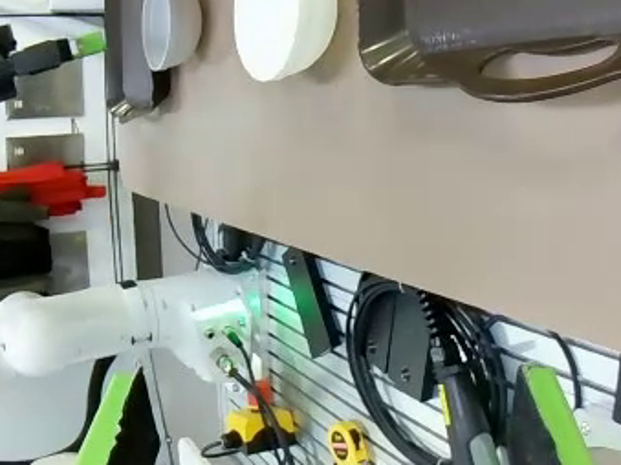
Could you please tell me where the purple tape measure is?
The tape measure is actually yellow, and it is near the bottom of the picture.
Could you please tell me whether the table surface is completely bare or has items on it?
It has items on it
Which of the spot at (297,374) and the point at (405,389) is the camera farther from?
the spot at (297,374)
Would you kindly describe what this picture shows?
A sideways view shows a beige tabletop with white bowls and dark trays, next to a white robot arm, black cables and a yellow tape measure, with green-tipped gripper fingers at the edges.
